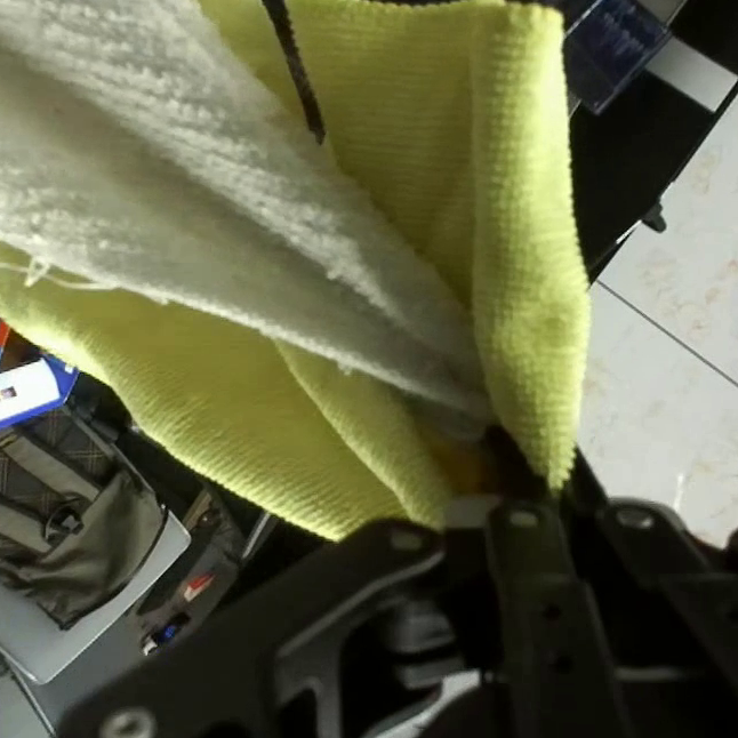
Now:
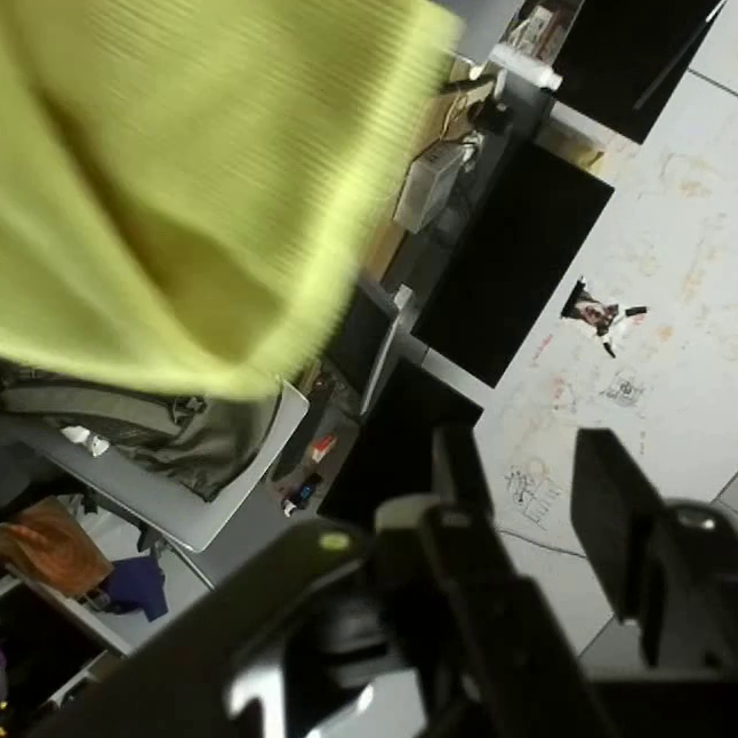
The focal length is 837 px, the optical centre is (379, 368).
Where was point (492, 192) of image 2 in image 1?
hidden
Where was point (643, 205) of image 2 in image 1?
hidden
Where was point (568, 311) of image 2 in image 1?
hidden
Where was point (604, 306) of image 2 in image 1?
hidden
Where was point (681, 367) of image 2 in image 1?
hidden
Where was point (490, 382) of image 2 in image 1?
hidden
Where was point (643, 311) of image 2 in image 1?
hidden
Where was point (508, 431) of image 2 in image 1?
hidden
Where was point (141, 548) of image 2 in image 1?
out of view
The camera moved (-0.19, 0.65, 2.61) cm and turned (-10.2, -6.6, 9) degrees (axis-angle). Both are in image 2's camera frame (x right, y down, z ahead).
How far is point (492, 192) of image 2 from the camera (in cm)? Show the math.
Match in image 1: hidden, so can't triangulate
Depth: about 287.6 cm
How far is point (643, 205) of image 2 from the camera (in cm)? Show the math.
Match in image 1: hidden, so can't triangulate
Depth: about 280.7 cm
